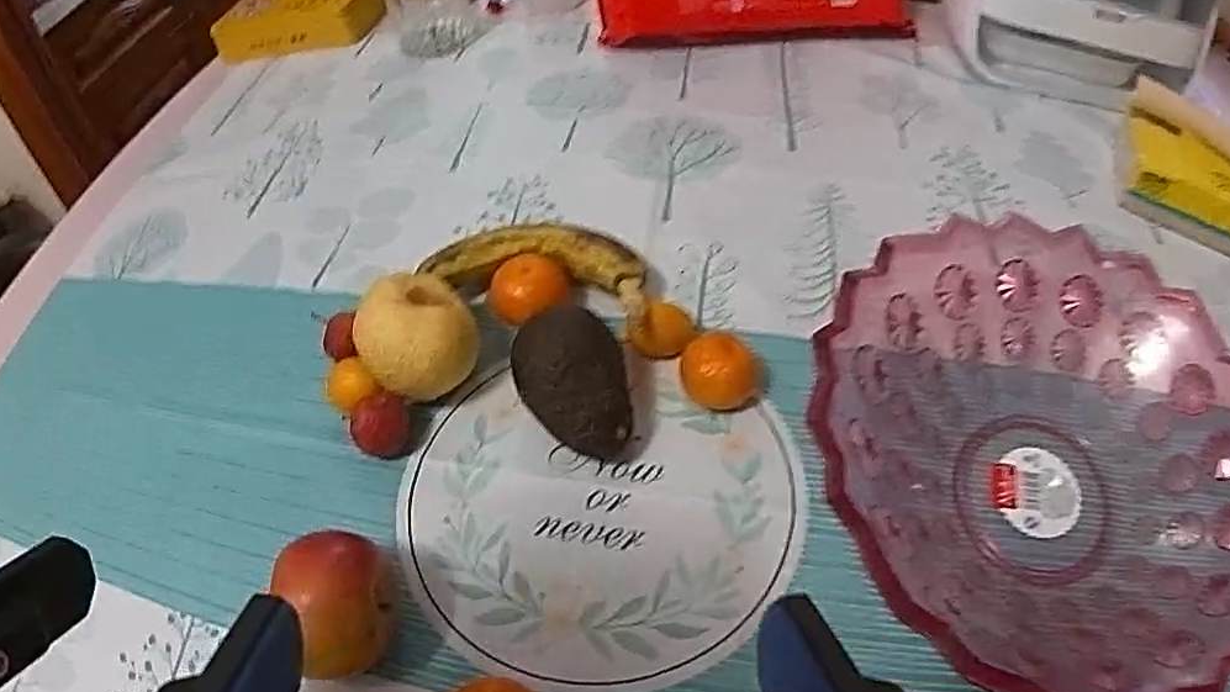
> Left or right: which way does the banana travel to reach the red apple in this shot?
left
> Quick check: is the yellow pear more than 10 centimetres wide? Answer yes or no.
No.
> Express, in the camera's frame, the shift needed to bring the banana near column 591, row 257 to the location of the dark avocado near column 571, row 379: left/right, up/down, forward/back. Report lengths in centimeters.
left by 1.6, then down by 7.2, then back by 7.1
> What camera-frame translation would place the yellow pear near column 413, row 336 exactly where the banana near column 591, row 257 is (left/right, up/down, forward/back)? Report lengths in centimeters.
right by 9.3, then up by 5.0, then forward by 5.2
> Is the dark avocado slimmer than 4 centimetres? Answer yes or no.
No.
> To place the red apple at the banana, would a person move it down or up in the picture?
up
